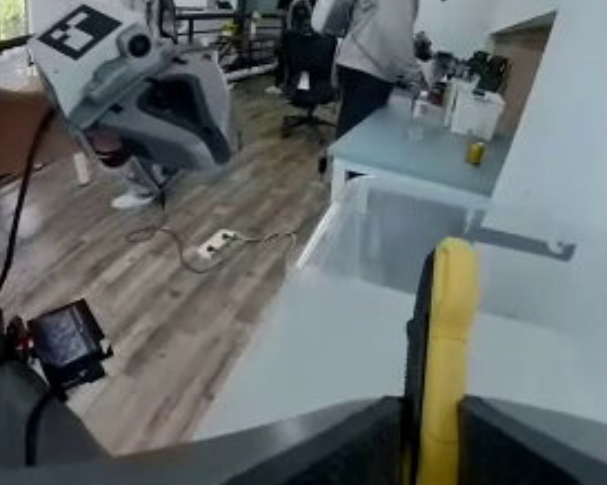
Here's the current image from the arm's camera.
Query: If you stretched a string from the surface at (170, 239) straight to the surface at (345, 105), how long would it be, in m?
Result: about 1.194 m
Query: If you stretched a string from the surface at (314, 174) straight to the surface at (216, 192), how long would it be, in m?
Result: about 0.723 m
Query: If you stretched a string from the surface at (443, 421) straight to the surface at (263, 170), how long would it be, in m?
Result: about 2.631 m
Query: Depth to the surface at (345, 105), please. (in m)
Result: about 1.721 m
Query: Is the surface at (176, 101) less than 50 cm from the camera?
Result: yes
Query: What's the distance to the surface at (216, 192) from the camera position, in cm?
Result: about 235.8 cm
